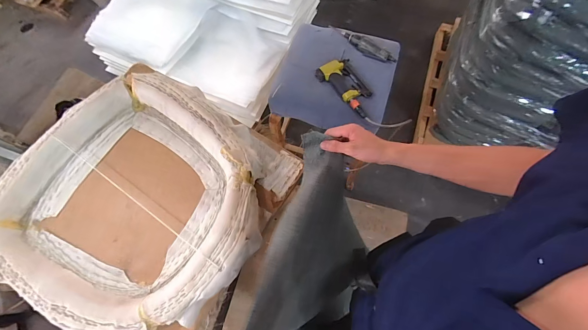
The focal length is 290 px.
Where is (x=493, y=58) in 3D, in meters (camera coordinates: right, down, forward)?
(0.773, -0.413, 1.114)

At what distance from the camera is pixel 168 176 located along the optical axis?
28.25 inches

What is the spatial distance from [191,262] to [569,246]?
1.899 feet

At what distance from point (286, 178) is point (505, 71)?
1008 mm

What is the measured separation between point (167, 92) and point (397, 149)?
57.4cm

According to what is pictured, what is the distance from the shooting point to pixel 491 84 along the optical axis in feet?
3.928

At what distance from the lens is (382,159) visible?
1.817ft

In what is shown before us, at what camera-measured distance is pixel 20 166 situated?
675mm

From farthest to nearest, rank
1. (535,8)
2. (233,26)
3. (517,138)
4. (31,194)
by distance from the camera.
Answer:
1. (233,26)
2. (517,138)
3. (535,8)
4. (31,194)

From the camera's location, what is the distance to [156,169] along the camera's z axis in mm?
723

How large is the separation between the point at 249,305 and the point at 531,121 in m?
1.516

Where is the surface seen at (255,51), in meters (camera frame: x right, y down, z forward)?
(-0.222, -0.667, 1.684)

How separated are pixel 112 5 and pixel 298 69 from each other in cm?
127.5

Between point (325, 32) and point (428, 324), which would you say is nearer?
point (428, 324)

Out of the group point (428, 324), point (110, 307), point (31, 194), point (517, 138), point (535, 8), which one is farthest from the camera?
point (517, 138)

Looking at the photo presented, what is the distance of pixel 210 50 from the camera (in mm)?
1690

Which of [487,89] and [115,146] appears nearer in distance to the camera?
[115,146]

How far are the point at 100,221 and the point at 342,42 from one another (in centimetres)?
103.6

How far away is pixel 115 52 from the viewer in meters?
1.681

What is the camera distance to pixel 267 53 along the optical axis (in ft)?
5.595

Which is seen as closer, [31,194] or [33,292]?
[33,292]

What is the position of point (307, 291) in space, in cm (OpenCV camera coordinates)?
(3.3, 29.8, 68.1)

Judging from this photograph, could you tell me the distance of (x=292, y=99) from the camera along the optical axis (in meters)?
1.133
